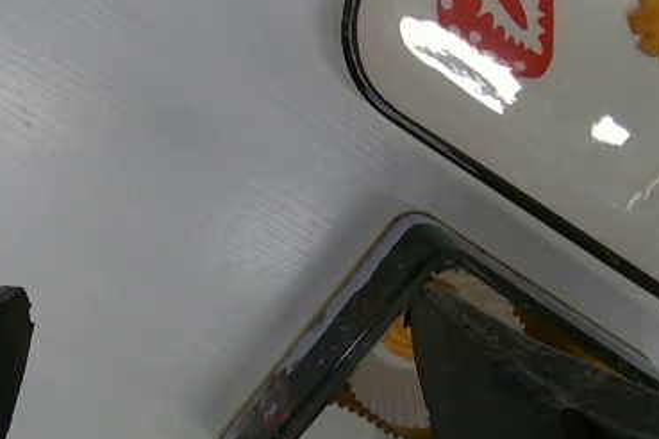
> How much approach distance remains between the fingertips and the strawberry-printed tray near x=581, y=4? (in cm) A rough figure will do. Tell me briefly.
Close to 16 centimeters.
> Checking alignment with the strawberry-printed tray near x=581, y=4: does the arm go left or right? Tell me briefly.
Confirmed: right.
